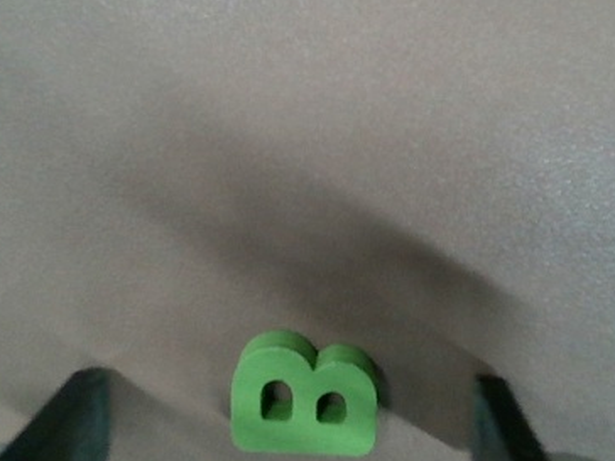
(1) Any idea how wide the small green letter is in centimetres? No need to be exact.
Solution: 3 cm
